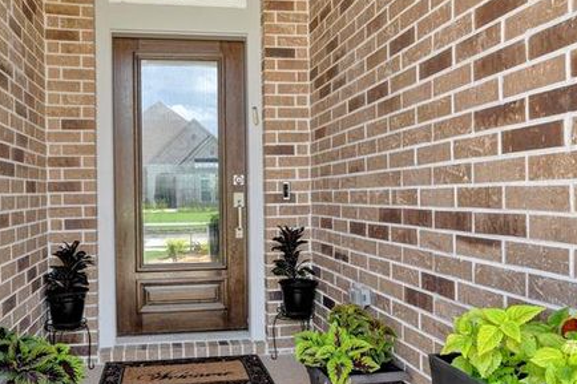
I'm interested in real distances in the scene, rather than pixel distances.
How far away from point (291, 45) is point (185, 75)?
731mm

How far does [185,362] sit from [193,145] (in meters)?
1.38

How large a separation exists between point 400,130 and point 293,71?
1.42m

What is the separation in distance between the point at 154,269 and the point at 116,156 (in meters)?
0.79

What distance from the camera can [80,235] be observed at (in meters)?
3.22

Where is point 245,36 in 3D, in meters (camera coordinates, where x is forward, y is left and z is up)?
(3.46, 0.30, 1.03)

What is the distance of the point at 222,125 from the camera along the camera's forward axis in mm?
3501

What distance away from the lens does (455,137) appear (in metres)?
1.89

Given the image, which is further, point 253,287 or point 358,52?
point 253,287

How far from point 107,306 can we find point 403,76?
2246mm

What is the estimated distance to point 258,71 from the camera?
347 cm

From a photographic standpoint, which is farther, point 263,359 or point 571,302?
point 263,359

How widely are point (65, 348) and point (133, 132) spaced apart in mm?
1728

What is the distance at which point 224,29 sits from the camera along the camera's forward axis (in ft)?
11.2

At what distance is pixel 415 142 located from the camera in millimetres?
2158

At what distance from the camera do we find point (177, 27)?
3317 millimetres

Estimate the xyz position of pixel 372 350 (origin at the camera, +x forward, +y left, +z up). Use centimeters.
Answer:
(222, -33, -65)

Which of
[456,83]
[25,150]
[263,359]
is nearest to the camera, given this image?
[456,83]

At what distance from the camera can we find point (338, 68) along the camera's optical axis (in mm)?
3019

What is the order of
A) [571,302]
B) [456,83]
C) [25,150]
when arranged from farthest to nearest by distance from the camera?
[25,150] → [456,83] → [571,302]

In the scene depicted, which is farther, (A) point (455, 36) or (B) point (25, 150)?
(B) point (25, 150)

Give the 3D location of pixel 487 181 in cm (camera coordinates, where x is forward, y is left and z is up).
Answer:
(173, -61, 3)

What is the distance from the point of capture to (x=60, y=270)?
9.93 feet
